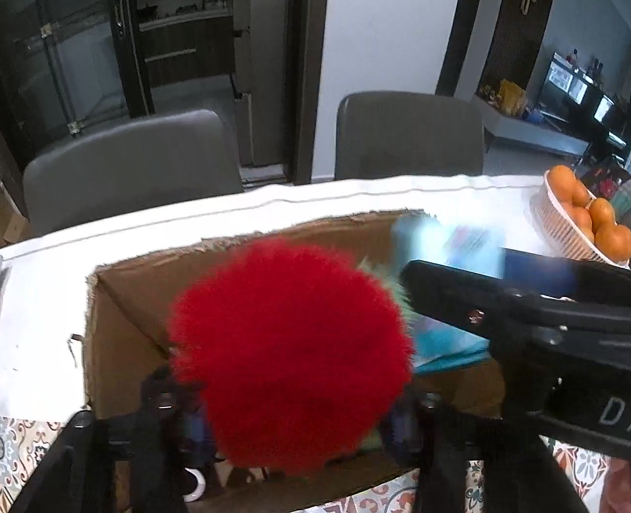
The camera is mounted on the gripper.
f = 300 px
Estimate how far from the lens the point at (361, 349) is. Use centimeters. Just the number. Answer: 7.2
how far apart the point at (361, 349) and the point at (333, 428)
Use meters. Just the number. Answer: 0.022
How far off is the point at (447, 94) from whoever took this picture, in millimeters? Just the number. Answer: 2413
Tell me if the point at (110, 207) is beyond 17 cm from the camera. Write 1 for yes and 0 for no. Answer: 1
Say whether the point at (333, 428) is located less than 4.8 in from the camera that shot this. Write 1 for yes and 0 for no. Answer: 1
